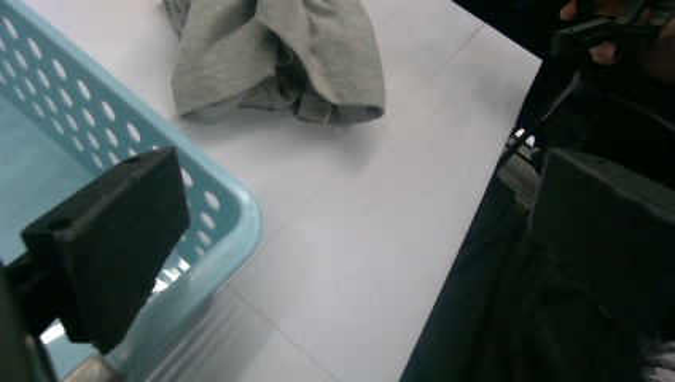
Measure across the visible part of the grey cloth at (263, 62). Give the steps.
True size ≈ 13.9 cm
Opposite edges: (177, 62), (379, 62)
Apparent size = 379 - 177 = 202 px
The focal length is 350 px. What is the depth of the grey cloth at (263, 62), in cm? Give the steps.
Distance from the camera = focal length × true size / apparent size = 350 × 13.9 / 202 = 24.1 cm
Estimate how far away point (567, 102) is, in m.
0.997
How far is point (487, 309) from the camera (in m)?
0.296
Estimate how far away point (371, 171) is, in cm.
27.5
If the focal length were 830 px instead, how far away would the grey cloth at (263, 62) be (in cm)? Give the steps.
Distance from the camera = focal length × true size / apparent size = 830 × 13.9 / 202 = 57.1 cm
